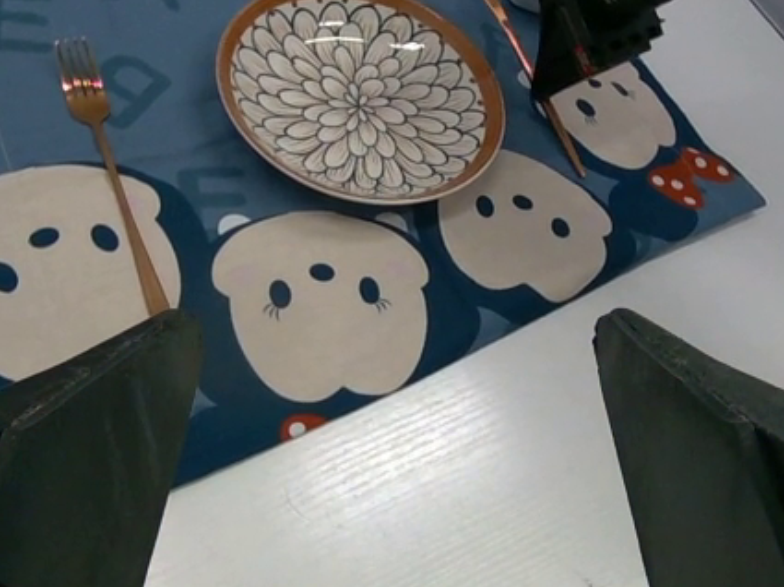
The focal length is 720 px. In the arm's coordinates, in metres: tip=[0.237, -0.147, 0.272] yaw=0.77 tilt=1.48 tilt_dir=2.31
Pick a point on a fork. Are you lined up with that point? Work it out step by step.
Fork: at (85, 98)
Spot straight below the gripper: (263, 553)
Error right in the picture ≈ -0.146 m
Error up in the picture ≈ 0.266 m
Picture right, in the arm's axes = (cos(yaw), sin(yaw)) = (cos(0.77), sin(0.77)) = (0.718, 0.696)
Picture up, in the arm's axes = (-sin(yaw), cos(yaw)) = (-0.696, 0.718)
Move = error right · picture right + error up · picture up = -0.146 · (0.718, 0.696) + 0.266 · (-0.696, 0.718) = (-0.290, 0.089) m
Goal = tip + move = (0.237, -0.147) + (-0.290, 0.089) = (-0.053, -0.058) m
Length of the move = √((-0.290)² + 0.089²) = 0.303 m
Lined up (within 0.02 m)? 0.303 ≥ 0.02, so no
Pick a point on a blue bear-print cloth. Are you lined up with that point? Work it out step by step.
Blue bear-print cloth: at (332, 303)
Spot straight below the gripper: (263, 553)
Error right in the picture ≈ 0.026 m
Error up in the picture ≈ 0.146 m
Picture right, in the arm's axes = (cos(yaw), sin(yaw)) = (cos(0.77), sin(0.77)) = (0.718, 0.696)
Picture up, in the arm's axes = (-sin(yaw), cos(yaw)) = (-0.696, 0.718)
Move = error right · picture right + error up · picture up = 0.026 · (0.718, 0.696) + 0.146 · (-0.696, 0.718) = (-0.083, 0.123) m
Goal = tip + move = (0.237, -0.147) + (-0.083, 0.123) = (0.154, -0.024) m
Length of the move = √((-0.083)² + 0.123²) = 0.148 m
Lined up (within 0.02 m)? 0.148 ≥ 0.02, so no
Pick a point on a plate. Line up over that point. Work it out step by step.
Plate: at (353, 85)
Spot straight below the gripper: (263, 553)
Error right in the picture ≈ 0.027 m
Error up in the picture ≈ 0.324 m
Picture right, in the arm's axes = (cos(yaw), sin(yaw)) = (cos(0.77), sin(0.77)) = (0.718, 0.696)
Picture up, in the arm's axes = (-sin(yaw), cos(yaw)) = (-0.696, 0.718)
Move = error right · picture right + error up · picture up = 0.027 · (0.718, 0.696) + 0.324 · (-0.696, 0.718) = (-0.206, 0.251) m
Goal = tip + move = (0.237, -0.147) + (-0.206, 0.251) = (0.031, 0.104) m
Length of the move = √((-0.206)² + 0.251²) = 0.325 m
Lined up before moving (within 0.02 m)? 0.325 ≥ 0.02, so no
